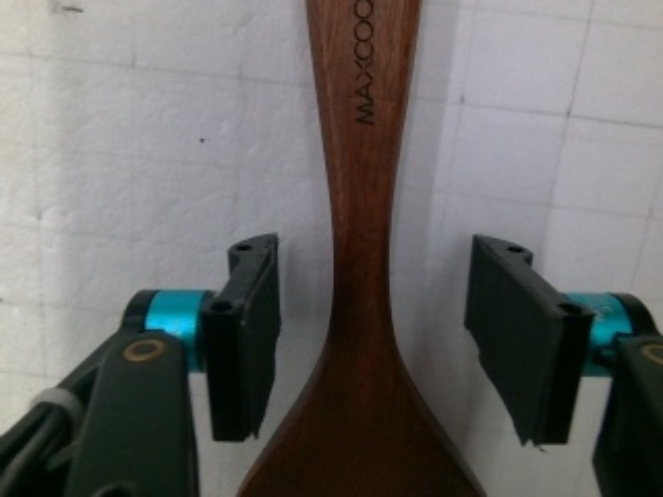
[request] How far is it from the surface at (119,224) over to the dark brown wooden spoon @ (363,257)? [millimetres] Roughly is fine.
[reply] 61
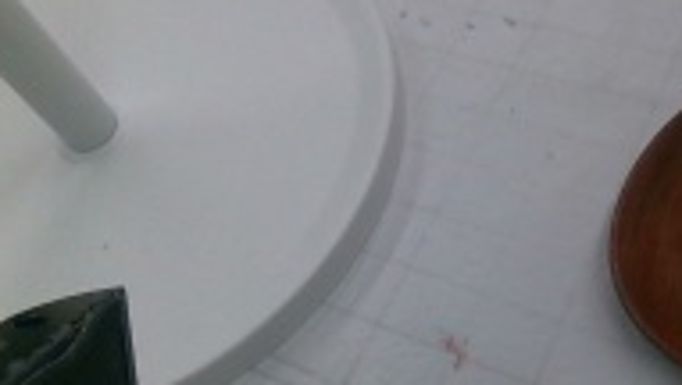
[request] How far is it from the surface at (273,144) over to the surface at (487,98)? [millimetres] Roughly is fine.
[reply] 69
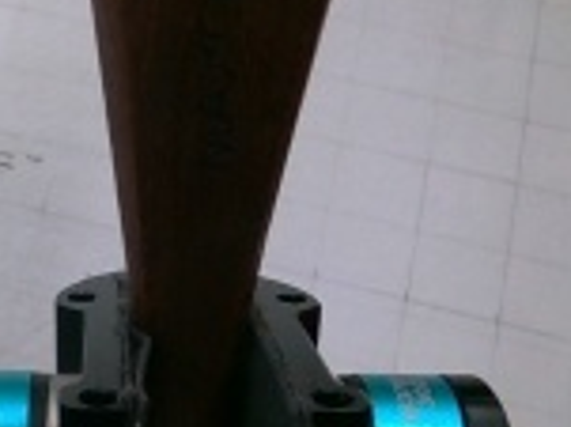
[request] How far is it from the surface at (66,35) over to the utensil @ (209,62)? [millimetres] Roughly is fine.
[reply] 170
